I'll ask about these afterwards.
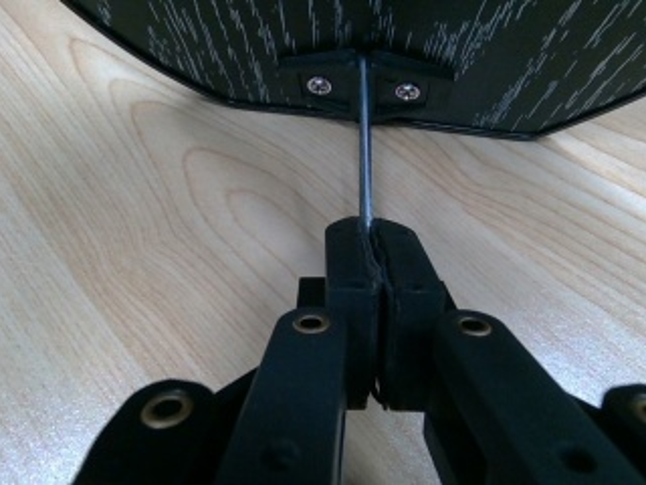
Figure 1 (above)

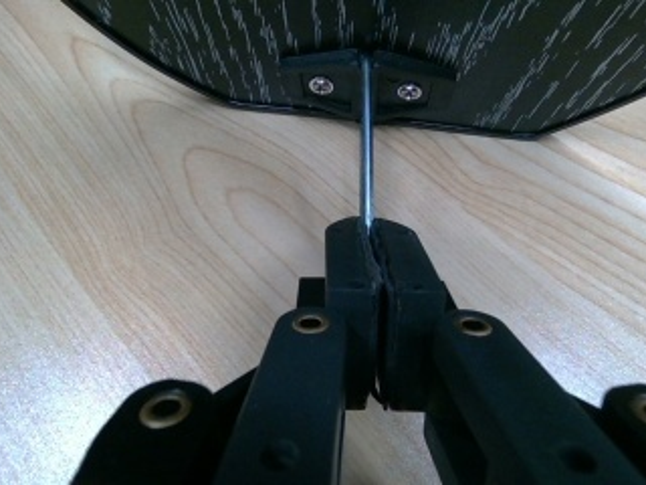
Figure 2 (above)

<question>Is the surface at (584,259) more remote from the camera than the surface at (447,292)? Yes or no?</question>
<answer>yes</answer>
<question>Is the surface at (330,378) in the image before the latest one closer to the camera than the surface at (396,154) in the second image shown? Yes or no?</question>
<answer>yes</answer>
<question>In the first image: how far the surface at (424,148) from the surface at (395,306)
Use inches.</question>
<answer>3.0</answer>
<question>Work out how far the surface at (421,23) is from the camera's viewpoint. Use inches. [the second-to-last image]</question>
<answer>3.9</answer>
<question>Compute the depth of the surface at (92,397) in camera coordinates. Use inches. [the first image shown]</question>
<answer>4.0</answer>
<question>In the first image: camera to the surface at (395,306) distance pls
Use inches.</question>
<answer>3.0</answer>
